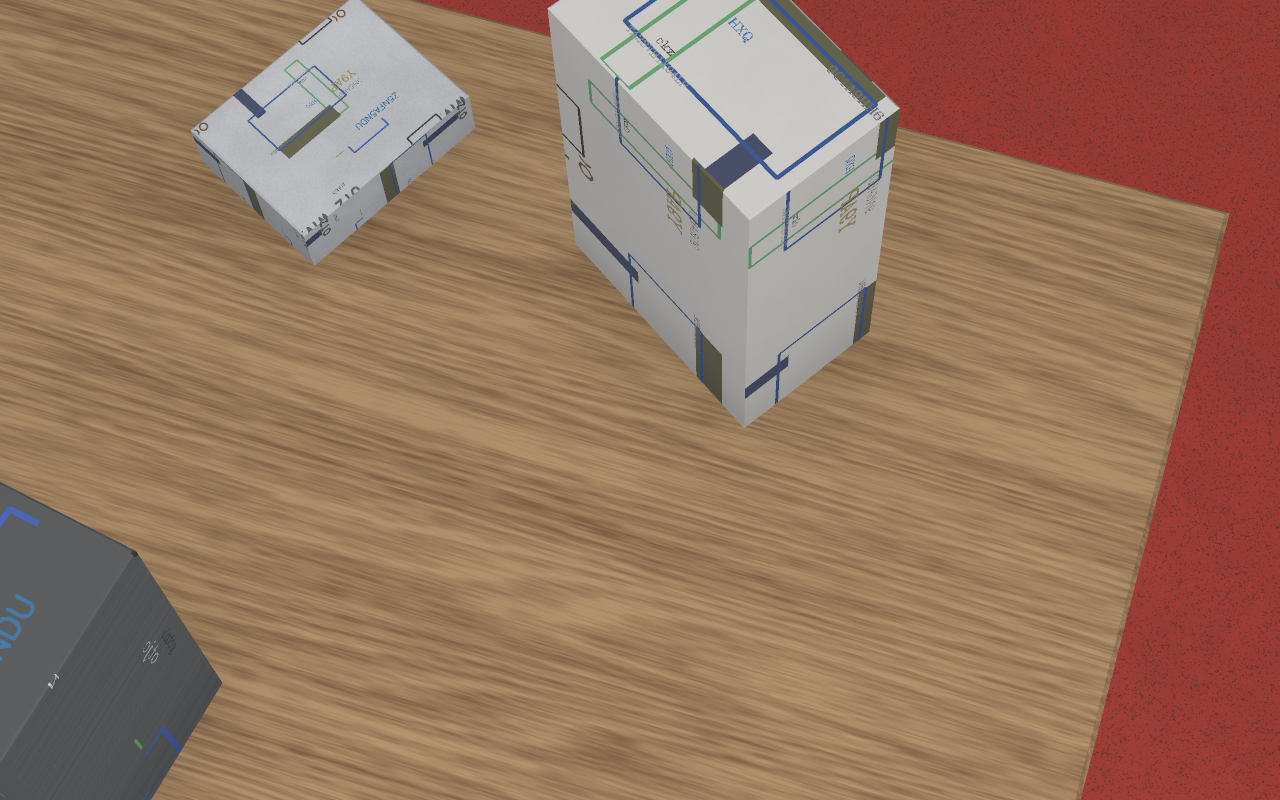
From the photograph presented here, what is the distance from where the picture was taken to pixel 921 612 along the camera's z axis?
2.807ft

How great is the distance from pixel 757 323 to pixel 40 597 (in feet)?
0.832

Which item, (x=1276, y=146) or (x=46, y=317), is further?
(x=1276, y=146)

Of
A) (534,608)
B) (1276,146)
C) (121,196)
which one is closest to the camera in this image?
(534,608)

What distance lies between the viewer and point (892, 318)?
90.2cm

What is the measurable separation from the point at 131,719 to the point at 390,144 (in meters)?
0.249

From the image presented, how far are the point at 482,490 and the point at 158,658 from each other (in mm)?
149

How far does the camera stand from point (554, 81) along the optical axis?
0.949m

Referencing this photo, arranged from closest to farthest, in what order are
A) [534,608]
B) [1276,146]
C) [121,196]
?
[534,608] → [121,196] → [1276,146]

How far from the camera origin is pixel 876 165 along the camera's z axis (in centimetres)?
77.2

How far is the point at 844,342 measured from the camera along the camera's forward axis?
0.889 m

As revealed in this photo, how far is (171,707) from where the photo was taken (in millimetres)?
814

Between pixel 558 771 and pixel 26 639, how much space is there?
0.676ft

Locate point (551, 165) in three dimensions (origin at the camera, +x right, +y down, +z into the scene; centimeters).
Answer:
(-3.5, -9.2, 93.3)

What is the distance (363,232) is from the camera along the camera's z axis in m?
0.924

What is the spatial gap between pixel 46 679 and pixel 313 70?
1.001 feet

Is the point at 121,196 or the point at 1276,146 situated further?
the point at 1276,146

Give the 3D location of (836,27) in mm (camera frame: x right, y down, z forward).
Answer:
(139, -263, 1682)

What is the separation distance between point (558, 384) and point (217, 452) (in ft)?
0.426

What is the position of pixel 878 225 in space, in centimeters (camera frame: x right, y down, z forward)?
(8.2, -6.0, 81.7)

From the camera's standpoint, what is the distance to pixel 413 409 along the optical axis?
0.893 metres

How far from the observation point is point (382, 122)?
913 mm

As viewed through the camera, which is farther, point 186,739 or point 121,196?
point 121,196
